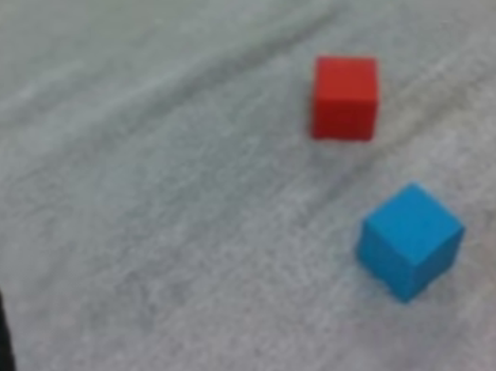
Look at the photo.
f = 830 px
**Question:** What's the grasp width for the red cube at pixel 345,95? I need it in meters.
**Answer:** 0.043 meters

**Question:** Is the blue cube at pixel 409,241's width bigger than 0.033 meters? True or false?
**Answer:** True

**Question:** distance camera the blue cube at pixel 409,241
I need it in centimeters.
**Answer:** 45.7 centimeters

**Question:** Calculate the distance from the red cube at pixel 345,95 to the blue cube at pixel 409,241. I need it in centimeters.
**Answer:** 11.5 centimeters

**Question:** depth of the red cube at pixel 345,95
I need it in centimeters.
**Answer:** 53.7 centimeters

